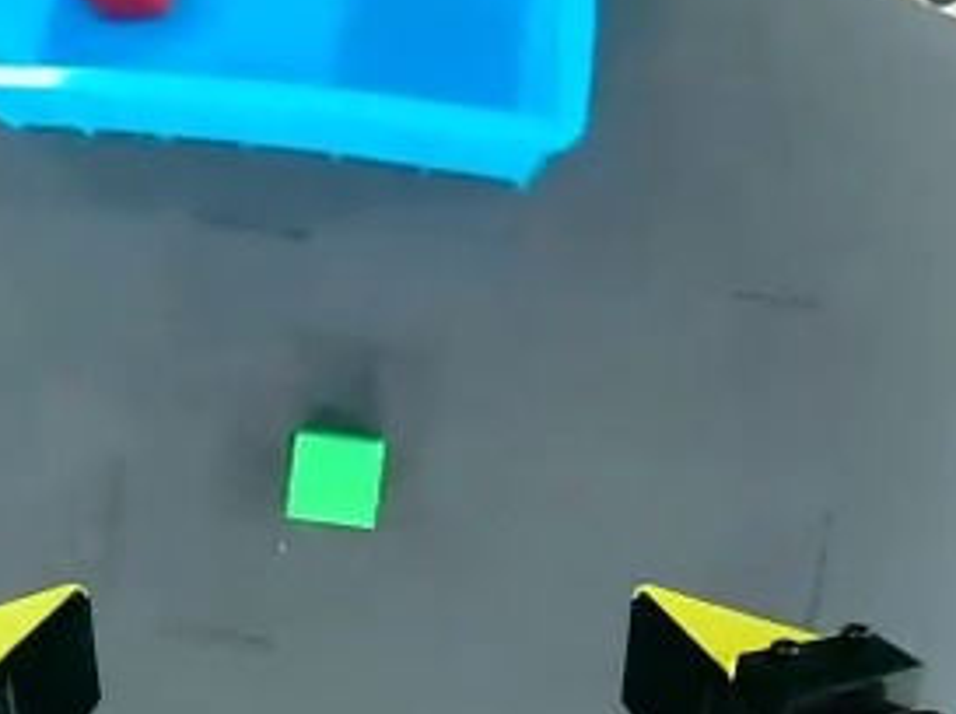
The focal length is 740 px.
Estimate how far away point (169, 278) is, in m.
0.273
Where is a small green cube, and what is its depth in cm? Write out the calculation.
Position in the image: (337, 467)
Opposite edges: (289, 472), (379, 483)
Size in pixels = √((379 − 289)² + (483 − 472)²) = 91 px
True size ≈ 3.0 cm
Distance = focal length × true size / size in pixels = 740 × 3.0 / 91 = 24.4 cm
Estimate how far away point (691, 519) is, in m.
0.273
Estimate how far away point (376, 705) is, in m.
0.266
